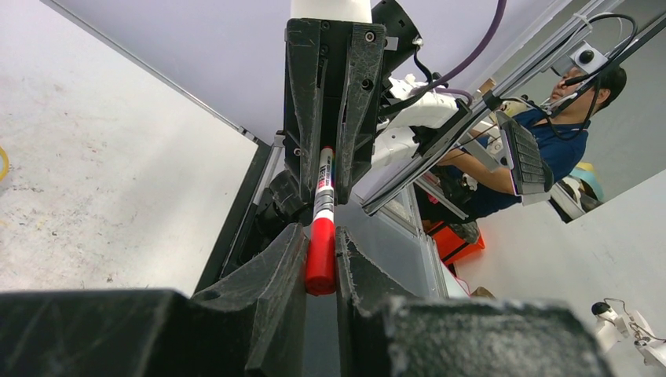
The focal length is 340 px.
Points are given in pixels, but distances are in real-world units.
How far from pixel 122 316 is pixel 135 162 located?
0.573 meters

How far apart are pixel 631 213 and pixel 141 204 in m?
2.537

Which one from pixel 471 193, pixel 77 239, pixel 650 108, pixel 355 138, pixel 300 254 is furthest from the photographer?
pixel 650 108

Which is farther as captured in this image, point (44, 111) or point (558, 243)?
point (558, 243)

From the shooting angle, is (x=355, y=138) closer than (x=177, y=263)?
Yes

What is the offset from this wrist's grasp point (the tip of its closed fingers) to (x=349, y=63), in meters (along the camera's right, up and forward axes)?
(0.017, 0.101, 0.070)

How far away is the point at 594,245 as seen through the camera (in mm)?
2040

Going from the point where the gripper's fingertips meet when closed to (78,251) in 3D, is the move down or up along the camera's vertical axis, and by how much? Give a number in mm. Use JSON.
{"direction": "down", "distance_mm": 53}

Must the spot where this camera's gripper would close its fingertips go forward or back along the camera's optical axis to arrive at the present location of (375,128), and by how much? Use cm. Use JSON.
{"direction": "forward", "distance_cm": 10.2}

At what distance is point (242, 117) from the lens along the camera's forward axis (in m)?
0.818

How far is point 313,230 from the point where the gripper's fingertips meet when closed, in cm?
0.3

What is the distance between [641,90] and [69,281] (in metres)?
3.195

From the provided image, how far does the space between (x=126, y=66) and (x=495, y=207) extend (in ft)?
4.619

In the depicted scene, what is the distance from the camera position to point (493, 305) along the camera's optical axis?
3.3cm

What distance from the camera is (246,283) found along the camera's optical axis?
83 mm

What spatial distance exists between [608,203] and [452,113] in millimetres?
2210

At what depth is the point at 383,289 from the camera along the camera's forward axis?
0.079 metres

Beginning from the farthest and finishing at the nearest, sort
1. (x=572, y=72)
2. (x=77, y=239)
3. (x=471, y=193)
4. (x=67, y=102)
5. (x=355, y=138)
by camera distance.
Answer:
(x=471, y=193) > (x=572, y=72) > (x=67, y=102) > (x=77, y=239) > (x=355, y=138)

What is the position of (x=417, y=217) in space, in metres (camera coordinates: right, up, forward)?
(0.278, -0.078, 1.097)

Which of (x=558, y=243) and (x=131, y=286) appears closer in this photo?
(x=131, y=286)

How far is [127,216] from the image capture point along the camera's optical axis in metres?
0.464

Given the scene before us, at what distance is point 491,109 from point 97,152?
2.290ft

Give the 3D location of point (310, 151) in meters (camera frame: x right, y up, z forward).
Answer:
(-0.012, 0.025, 0.204)

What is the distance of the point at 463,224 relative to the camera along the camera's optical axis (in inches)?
67.09

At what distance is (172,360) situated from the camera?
35 mm

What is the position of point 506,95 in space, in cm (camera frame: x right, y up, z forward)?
(35.5, 19.7, 68.1)

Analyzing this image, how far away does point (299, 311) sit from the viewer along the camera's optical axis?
4.38 inches
